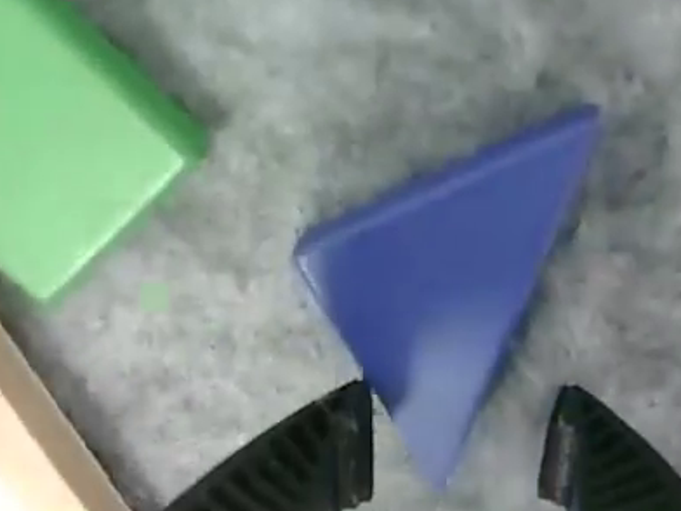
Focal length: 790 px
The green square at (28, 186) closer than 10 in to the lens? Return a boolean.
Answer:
true
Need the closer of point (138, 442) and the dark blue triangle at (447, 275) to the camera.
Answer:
the dark blue triangle at (447, 275)
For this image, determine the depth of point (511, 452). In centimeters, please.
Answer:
13.3 cm
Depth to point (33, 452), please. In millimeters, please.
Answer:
134 mm
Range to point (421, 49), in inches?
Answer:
4.2 in
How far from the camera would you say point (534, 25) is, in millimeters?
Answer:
102 mm
